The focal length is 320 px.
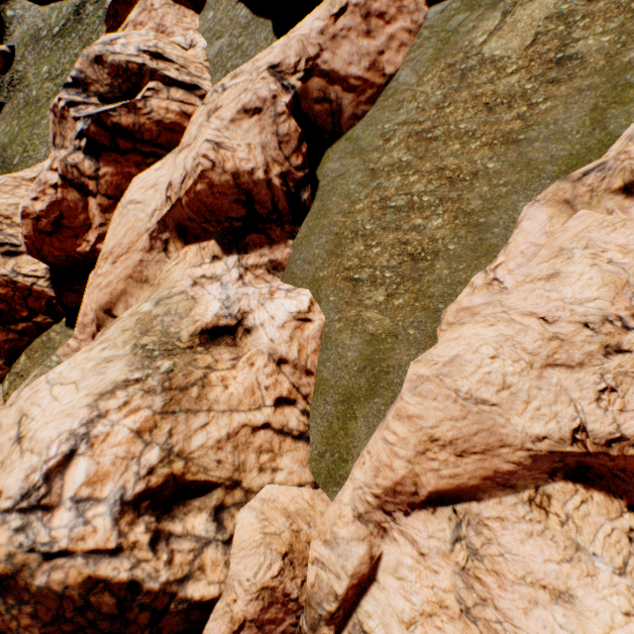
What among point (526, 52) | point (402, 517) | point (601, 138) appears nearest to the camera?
point (402, 517)

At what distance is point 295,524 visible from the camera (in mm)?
8227

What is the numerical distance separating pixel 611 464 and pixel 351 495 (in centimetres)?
524

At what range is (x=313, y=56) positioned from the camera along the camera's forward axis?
44.3ft

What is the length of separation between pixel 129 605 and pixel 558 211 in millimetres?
13789

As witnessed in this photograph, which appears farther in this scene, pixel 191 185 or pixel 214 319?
pixel 191 185

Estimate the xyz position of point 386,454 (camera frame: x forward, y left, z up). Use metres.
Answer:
(7.47, -1.65, -3.23)

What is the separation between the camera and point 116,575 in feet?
23.5

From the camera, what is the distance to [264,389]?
10.6 metres

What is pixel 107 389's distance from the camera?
8.91m

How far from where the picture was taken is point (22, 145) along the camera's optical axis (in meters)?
36.8

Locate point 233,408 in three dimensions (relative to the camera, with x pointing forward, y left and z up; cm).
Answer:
(985, 260, -285)

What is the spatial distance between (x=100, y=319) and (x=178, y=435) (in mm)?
12061

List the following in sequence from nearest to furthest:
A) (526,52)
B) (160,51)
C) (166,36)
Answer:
(526,52) < (160,51) < (166,36)

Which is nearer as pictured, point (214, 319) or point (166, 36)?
point (214, 319)

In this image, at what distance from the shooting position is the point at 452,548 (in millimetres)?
6551

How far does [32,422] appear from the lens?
8703mm

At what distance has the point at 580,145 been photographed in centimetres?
915

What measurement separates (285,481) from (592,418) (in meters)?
7.76

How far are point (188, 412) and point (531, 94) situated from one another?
14.7 m

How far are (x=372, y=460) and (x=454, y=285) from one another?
18.6ft

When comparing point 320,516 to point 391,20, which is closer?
point 320,516

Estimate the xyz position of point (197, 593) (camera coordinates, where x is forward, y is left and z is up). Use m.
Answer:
(7.45, 2.81, -6.51)
